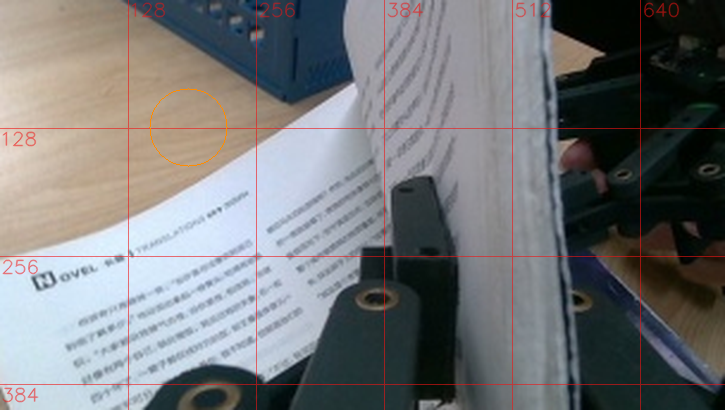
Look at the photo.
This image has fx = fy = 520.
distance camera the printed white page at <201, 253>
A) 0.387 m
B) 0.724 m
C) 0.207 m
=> C
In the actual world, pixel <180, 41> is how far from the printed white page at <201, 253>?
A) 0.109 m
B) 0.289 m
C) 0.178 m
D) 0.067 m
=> C
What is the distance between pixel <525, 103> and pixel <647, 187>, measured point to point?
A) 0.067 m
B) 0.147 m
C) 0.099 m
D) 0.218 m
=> C
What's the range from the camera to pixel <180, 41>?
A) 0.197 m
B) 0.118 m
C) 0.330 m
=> C
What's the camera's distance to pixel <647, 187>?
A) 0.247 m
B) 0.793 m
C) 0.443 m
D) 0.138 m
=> D
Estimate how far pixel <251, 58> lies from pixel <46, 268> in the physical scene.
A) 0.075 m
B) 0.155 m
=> B
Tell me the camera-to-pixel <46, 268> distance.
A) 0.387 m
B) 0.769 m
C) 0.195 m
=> C
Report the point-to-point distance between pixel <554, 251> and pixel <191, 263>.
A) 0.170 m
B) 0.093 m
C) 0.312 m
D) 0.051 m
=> A
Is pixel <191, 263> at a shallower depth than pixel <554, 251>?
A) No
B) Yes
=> A
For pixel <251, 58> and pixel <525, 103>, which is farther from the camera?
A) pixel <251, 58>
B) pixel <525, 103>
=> A
